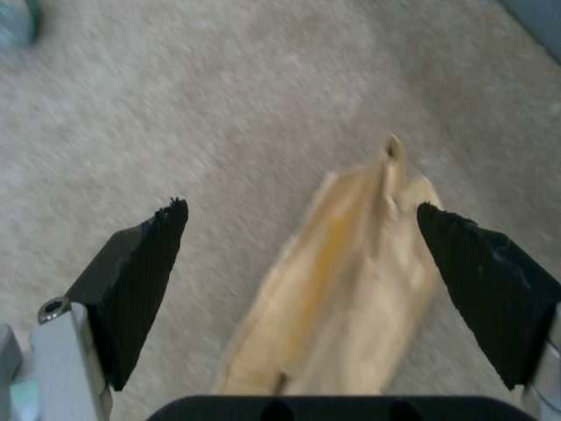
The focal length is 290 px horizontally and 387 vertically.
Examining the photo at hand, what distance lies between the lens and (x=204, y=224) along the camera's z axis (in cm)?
23.9

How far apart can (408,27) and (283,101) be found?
0.15 m

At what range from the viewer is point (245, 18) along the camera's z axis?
31.4cm

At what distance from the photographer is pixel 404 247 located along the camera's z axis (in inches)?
7.40

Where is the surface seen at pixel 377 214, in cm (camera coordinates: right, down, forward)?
(6.1, 0.1, 18.0)

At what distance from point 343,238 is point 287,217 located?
0.07 metres

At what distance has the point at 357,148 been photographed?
25.9 cm

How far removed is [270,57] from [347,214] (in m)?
0.17

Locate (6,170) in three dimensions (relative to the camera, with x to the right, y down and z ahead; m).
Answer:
(-0.255, -0.029, 0.261)

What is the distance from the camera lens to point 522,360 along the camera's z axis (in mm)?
75

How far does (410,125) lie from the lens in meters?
0.27

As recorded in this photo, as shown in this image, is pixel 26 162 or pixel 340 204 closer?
pixel 340 204

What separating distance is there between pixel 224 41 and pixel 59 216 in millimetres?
202

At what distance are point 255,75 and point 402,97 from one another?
147 millimetres

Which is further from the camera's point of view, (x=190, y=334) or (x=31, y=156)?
(x=31, y=156)

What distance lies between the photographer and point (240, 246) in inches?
9.15

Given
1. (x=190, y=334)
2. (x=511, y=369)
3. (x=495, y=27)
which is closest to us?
(x=511, y=369)

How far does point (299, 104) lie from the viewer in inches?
10.86

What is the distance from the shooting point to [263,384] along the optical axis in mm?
189

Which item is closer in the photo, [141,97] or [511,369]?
[511,369]

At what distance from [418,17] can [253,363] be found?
1.026 feet

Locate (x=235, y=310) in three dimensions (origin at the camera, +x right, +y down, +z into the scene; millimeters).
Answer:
(-35, 56, 217)

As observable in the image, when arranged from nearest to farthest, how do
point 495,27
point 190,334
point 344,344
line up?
point 344,344 → point 190,334 → point 495,27
